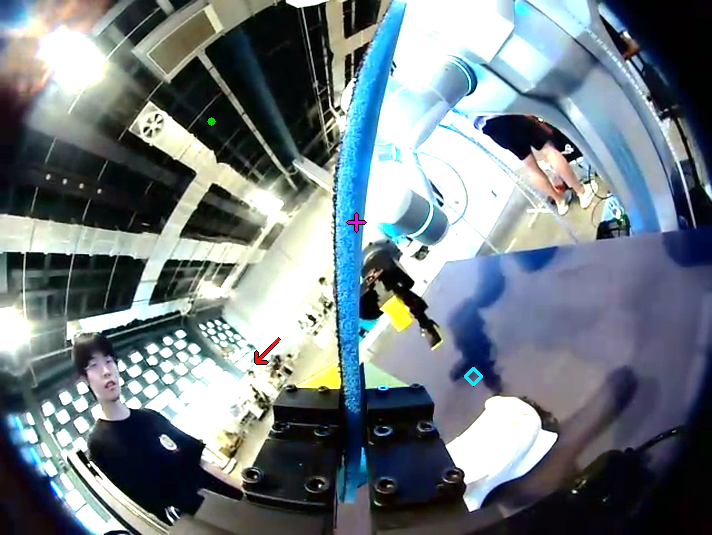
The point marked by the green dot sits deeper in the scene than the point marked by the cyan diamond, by 11 feet.
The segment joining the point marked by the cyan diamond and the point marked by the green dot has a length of 20 feet.
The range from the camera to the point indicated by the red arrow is 26 feet.
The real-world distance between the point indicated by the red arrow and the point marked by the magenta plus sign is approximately 30 feet.
